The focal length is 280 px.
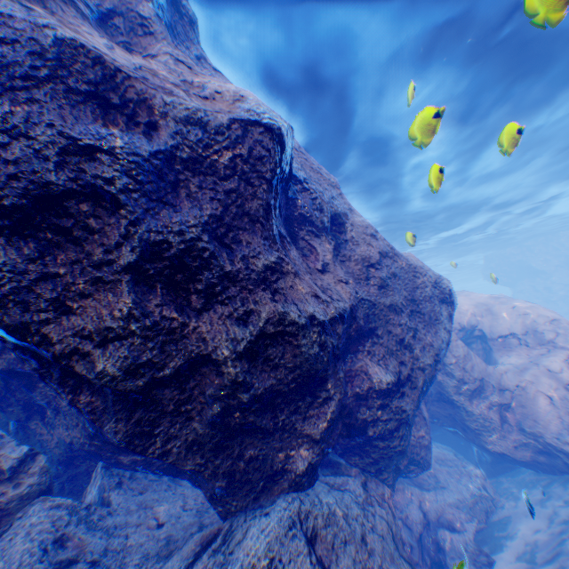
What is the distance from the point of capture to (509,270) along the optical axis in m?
32.3

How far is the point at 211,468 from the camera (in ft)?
11.0

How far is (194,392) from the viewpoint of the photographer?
10.3ft

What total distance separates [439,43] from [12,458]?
12.2 m

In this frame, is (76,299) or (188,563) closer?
(76,299)

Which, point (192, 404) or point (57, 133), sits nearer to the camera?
point (57, 133)

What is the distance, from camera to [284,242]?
14.0 ft

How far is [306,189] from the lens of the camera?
17.0ft

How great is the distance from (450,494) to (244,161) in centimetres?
995

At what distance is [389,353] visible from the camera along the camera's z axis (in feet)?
18.1

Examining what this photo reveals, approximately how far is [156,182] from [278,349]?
2297 millimetres

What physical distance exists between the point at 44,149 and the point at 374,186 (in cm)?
1398

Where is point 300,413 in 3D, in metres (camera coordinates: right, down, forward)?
(0.23, 1.80, 3.96)

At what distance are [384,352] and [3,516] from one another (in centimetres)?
601

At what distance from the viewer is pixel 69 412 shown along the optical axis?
4.21m

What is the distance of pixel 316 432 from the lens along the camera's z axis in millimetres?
4070

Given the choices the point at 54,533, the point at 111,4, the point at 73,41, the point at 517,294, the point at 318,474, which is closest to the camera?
the point at 73,41

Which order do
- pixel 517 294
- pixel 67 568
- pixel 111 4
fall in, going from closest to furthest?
pixel 67 568
pixel 111 4
pixel 517 294

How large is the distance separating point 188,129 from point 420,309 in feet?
18.5

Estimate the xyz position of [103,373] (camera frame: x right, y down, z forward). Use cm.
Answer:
(-160, 79, 252)

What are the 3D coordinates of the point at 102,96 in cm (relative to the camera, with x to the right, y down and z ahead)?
(-180, -186, 282)

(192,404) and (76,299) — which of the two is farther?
(192,404)

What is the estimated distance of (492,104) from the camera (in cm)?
996
